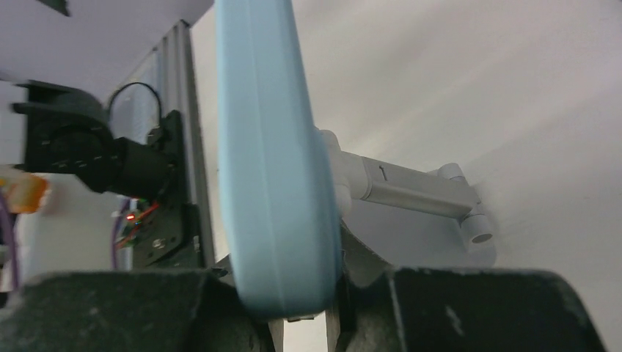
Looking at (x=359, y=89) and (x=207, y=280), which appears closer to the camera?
(x=207, y=280)

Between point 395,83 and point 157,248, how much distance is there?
28.8 cm

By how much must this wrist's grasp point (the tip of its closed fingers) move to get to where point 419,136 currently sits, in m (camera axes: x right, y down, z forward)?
(0.078, -0.045, 0.069)

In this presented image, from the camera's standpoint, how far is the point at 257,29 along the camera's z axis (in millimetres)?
73

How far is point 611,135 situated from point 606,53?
0.159ft

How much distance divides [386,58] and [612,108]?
0.146 m

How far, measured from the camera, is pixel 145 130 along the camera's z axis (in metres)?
0.471

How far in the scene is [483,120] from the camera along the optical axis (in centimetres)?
19.7

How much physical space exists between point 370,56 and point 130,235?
32.6 centimetres

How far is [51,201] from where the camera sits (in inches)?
24.15

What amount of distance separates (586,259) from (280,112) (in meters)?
0.171

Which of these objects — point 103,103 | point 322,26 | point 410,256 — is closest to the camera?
point 410,256

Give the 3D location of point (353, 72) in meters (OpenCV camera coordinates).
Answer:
(0.038, -0.089, 0.272)

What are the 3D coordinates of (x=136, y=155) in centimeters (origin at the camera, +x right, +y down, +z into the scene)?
(-18.2, -2.3, 33.3)

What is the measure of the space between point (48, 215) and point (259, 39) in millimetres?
723

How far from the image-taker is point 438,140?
0.688ft

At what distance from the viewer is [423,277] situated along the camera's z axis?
34 mm

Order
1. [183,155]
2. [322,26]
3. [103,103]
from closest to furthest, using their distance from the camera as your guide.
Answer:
[322,26]
[183,155]
[103,103]

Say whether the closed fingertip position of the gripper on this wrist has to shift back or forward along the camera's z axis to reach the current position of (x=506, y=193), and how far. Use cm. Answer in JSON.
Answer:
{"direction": "forward", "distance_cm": 2.8}

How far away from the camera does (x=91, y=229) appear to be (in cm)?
46.9

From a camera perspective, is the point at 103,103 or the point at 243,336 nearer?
the point at 243,336

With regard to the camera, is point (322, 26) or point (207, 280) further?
point (322, 26)

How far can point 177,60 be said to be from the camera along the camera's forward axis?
48.9cm

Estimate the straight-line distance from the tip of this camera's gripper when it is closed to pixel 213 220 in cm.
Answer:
19.8

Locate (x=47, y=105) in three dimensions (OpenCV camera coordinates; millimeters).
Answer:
(-223, -61, 267)

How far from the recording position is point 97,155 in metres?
0.294

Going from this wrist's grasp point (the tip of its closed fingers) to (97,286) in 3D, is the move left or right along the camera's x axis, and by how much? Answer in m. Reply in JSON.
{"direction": "left", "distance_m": 0.021}
